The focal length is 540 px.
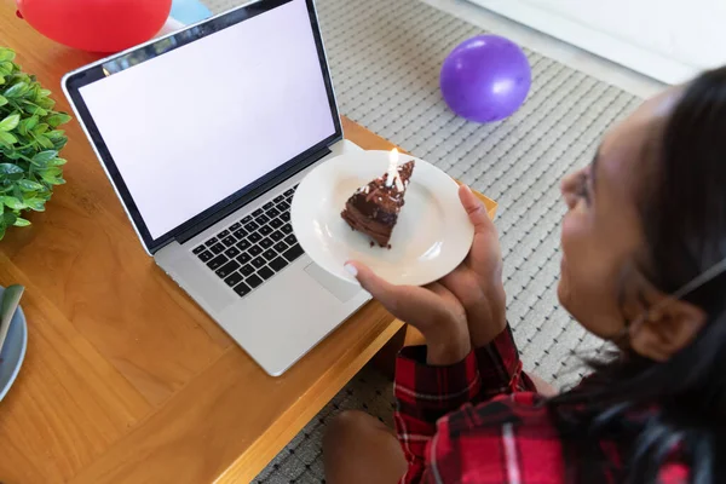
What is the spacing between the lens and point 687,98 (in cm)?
46

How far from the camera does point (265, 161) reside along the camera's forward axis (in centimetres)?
88

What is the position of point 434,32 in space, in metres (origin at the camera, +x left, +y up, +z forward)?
(-0.29, 0.85, 2.19)

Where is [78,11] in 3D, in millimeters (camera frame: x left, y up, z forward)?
(516, 417, 979)

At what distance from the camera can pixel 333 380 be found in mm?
727

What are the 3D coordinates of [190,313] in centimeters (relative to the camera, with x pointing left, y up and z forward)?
(24, -10, 75)

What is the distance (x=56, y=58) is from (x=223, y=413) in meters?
0.85

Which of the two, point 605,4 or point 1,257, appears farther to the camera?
point 605,4

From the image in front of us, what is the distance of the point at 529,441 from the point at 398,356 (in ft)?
0.85

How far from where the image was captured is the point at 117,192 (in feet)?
2.36

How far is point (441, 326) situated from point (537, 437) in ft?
0.68

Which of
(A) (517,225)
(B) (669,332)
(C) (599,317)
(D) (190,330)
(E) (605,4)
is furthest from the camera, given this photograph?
(E) (605,4)

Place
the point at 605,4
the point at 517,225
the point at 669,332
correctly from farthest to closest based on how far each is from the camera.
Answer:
1. the point at 605,4
2. the point at 517,225
3. the point at 669,332

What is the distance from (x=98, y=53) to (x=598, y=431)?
3.66 feet

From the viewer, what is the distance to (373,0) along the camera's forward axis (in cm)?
233

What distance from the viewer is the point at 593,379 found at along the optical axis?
1.99ft

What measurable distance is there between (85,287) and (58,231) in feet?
0.42

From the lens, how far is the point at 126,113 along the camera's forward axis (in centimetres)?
69

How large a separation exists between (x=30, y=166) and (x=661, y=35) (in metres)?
2.00

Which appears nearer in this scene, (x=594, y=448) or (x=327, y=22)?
(x=594, y=448)

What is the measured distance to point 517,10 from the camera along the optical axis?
2.20 metres

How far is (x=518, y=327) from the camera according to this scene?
1.34 meters
